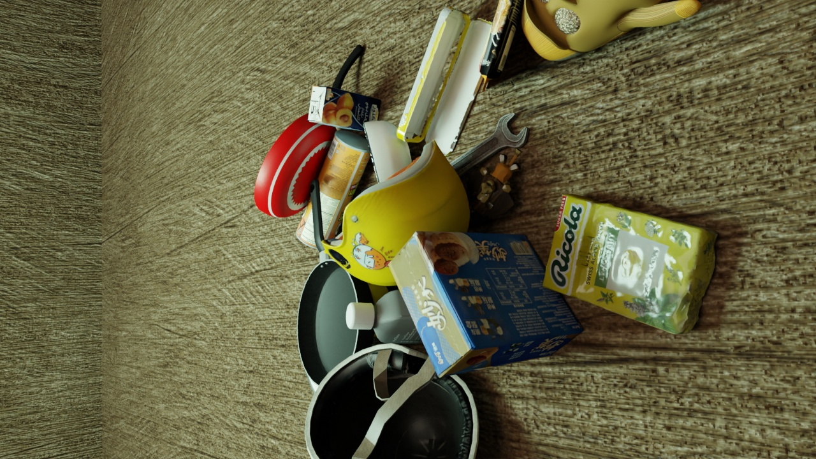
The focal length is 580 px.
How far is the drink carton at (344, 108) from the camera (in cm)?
101.5
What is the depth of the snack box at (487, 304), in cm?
71.5
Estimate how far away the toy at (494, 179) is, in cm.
80.1
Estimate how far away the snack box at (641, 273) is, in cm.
66.6
